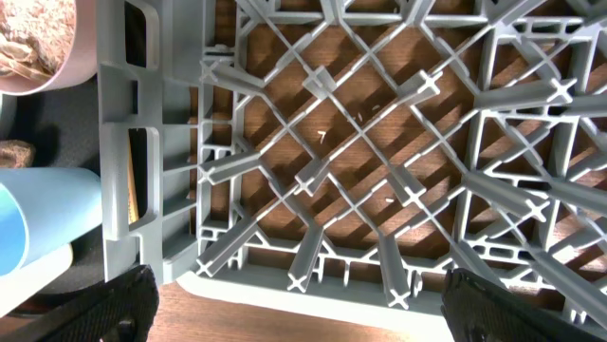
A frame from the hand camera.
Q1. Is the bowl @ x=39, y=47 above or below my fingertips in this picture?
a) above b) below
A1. a)

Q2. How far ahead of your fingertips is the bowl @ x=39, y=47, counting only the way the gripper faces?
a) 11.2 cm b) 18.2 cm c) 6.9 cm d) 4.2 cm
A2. b)

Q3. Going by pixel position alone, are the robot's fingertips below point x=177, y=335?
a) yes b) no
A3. b)

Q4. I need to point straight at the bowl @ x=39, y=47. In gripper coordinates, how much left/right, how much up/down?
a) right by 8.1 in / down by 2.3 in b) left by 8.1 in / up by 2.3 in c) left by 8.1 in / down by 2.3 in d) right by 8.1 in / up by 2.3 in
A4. b)

